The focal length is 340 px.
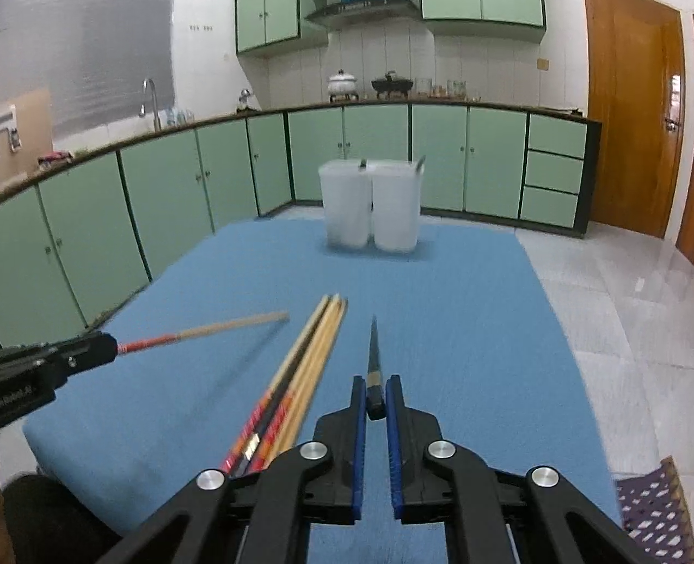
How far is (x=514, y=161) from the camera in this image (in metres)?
1.76

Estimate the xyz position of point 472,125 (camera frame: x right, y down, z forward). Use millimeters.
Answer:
(738, -964, 1770)

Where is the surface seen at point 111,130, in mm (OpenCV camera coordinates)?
(-1468, -942, 1526)

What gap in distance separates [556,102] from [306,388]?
261.6 cm

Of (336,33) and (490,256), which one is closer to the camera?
(490,256)

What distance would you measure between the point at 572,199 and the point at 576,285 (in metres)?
0.73

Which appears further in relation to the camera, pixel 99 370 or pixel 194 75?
pixel 194 75

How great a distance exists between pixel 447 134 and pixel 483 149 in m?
0.24

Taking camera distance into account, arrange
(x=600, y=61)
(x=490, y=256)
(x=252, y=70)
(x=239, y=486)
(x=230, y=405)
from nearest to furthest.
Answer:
1. (x=239, y=486)
2. (x=230, y=405)
3. (x=490, y=256)
4. (x=600, y=61)
5. (x=252, y=70)

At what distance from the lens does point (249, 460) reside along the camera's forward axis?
205 mm

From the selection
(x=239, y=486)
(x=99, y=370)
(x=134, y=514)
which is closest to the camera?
(x=239, y=486)

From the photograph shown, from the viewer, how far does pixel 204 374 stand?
0.29 meters

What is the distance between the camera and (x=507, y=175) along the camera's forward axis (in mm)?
1820

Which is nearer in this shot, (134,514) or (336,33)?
(134,514)

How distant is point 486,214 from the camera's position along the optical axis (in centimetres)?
200.4

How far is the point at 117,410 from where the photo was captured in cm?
25.0

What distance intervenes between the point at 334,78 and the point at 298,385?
8.195 feet

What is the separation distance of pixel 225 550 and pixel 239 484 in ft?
0.06

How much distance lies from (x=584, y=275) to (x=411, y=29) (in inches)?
85.37

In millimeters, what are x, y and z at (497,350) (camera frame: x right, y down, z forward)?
(144, 65, 293)

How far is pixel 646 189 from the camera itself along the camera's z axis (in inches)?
68.86

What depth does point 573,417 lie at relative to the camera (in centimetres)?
21.0

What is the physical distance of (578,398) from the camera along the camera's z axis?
0.739ft
